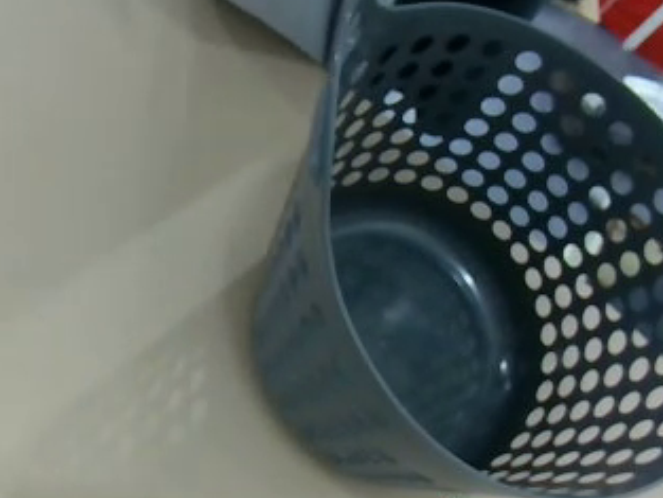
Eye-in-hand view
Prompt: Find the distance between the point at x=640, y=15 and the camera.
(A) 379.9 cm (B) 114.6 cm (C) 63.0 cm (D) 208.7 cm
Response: (D) 208.7 cm

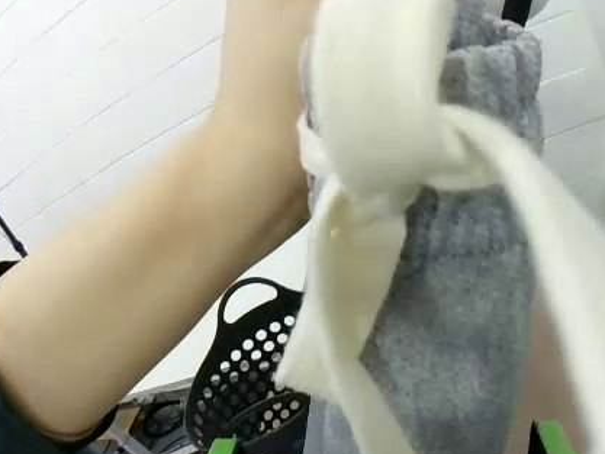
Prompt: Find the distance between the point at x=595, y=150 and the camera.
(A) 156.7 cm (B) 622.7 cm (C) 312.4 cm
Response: (A) 156.7 cm

